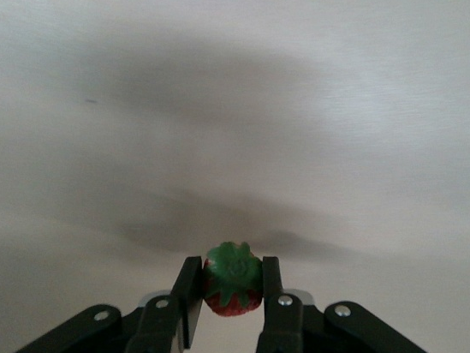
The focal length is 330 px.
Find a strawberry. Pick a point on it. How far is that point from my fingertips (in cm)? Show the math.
Where the fingertips would meet: at (232, 274), depth ≈ 16.4 cm
Strawberry: at (233, 272), depth ≈ 15.0 cm
Ahead = object depth − fingertip depth = 15.0 − 16.4 = -1.4 cm
Right of the fingertips ≈ 0.1 cm
Down from the fingertips ≈ -0.6 cm
Total distance = √(ahead² + right² + down²) = √((-1.4)² + 0.1² + (-0.6)²) = 1.5 cm
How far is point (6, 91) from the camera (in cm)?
18.4
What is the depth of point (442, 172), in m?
0.184
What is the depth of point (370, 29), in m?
0.168
